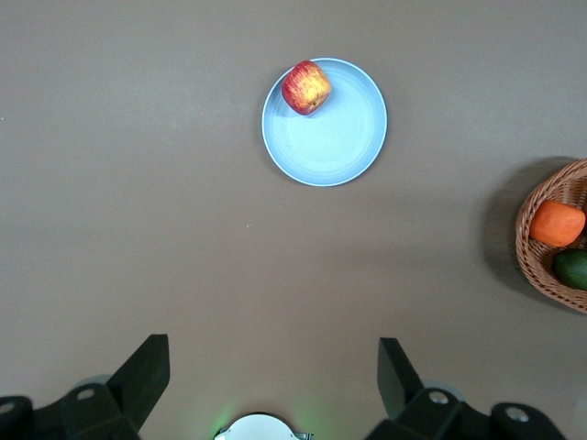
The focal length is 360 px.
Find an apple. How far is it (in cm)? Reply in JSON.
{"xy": [306, 87], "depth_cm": 51.0}
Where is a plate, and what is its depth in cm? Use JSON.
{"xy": [339, 137], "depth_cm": 58.9}
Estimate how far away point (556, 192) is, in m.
0.592
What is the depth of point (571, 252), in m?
0.577
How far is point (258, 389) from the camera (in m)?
0.706
